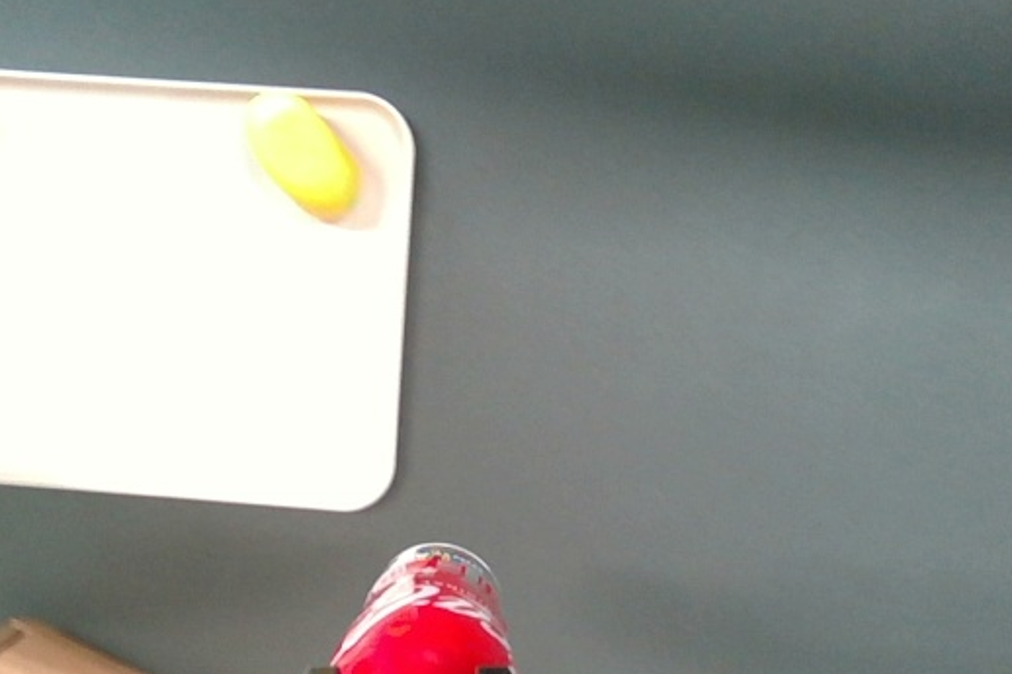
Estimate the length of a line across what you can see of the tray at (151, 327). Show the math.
Actual span ~ 26.9 cm
Edges: (117, 490), (143, 81)
Apparent span = sqrt((143 - 117)**2 + (490 - 81)**2) = 410 px
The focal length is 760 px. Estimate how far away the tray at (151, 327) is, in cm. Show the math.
Depth = focal length * actual span / apparent span = 760 * 26.9 / 410 = 49.9 cm
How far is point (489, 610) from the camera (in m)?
0.202
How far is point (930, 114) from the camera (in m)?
0.473
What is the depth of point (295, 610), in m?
0.529
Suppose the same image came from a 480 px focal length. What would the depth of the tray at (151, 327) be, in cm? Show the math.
Depth = focal length * actual span / apparent span = 480 * 26.9 / 410 = 31.5 cm
